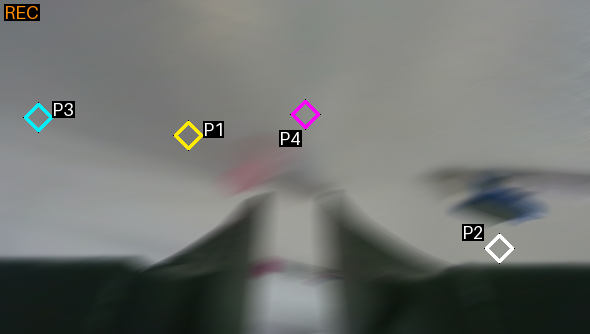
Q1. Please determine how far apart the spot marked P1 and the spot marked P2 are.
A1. Around 185 mm.

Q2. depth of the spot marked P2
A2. Around 177 mm.

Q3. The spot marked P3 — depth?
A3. Around 130 mm.

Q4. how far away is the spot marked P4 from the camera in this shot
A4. Around 107 mm.

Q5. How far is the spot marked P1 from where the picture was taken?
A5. Around 126 mm.

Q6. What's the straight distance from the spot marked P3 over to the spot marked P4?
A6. Around 119 mm.

